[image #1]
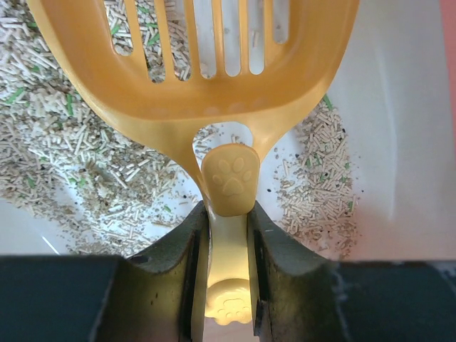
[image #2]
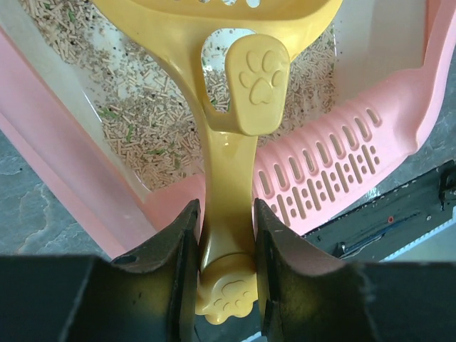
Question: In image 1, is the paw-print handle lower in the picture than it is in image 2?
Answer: yes

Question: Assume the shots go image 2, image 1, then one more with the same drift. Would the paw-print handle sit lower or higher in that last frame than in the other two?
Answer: lower

